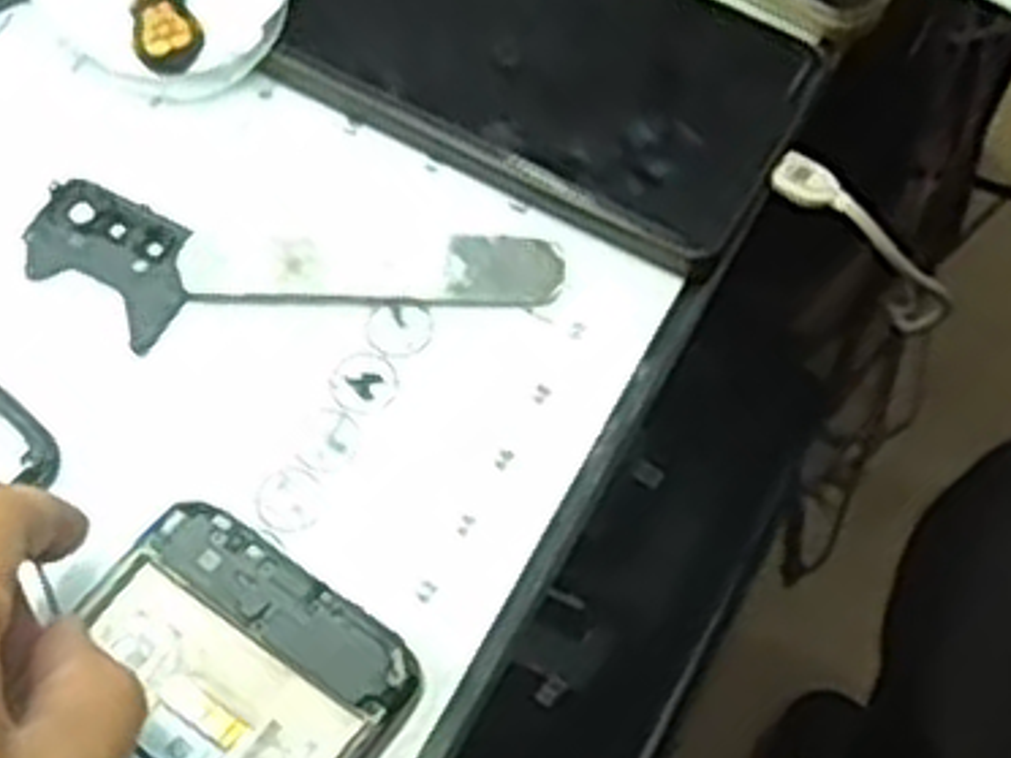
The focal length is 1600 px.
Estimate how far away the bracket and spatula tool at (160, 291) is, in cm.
40.7
